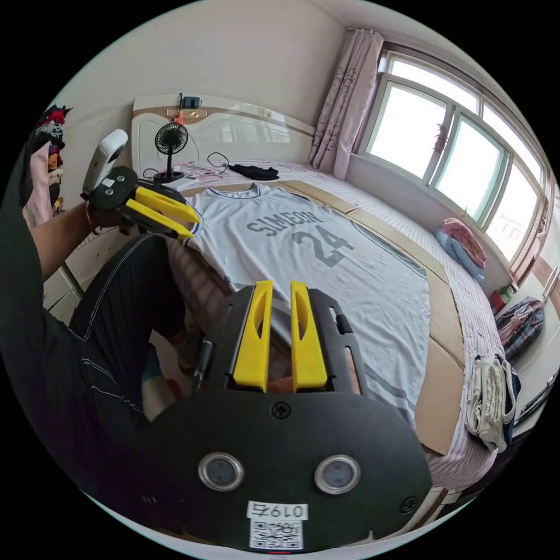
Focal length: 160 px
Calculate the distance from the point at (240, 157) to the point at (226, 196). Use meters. 1.16 m
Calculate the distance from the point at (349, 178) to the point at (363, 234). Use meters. 1.97 m
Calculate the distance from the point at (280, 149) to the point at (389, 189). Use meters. 1.56 m
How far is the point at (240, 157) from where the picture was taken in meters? 1.35 m
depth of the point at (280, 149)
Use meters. 1.62 m
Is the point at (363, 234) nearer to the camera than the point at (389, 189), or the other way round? the point at (363, 234)
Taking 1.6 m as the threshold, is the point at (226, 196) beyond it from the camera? no
